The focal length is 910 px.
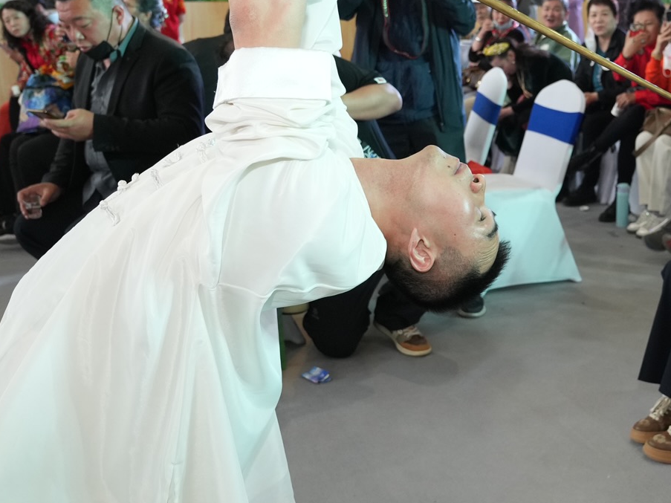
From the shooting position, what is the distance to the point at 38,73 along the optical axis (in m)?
4.51

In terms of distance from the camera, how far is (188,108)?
10.9ft

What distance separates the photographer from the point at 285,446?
2821 millimetres

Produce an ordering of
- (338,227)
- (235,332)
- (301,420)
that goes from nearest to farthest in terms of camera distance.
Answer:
(338,227)
(235,332)
(301,420)

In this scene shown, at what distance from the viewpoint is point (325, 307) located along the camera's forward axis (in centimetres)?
342

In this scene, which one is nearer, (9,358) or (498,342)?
(9,358)

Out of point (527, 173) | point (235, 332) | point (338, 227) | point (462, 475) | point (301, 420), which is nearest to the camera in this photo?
point (338, 227)

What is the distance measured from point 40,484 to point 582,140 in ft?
17.6

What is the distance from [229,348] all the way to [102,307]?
179 mm

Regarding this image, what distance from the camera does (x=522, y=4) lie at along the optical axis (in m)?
5.84

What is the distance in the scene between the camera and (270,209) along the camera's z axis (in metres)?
1.07

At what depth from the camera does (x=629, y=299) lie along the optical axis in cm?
394

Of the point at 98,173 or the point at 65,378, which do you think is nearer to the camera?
the point at 65,378

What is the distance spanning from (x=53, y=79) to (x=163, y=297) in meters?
3.46

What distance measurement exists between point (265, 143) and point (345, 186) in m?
0.10

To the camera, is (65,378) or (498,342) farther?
(498,342)

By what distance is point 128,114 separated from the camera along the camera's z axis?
3.36 meters

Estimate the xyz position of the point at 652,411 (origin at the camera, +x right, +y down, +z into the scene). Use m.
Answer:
(0.95, 0.49, 2.62)

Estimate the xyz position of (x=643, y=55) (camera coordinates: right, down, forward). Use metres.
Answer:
(1.90, -1.23, 5.39)

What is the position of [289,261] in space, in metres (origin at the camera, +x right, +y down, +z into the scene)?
(-0.05, 0.01, 1.08)

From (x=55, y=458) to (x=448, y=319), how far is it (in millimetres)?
2852

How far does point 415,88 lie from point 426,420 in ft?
5.22

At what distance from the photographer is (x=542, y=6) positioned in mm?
6489
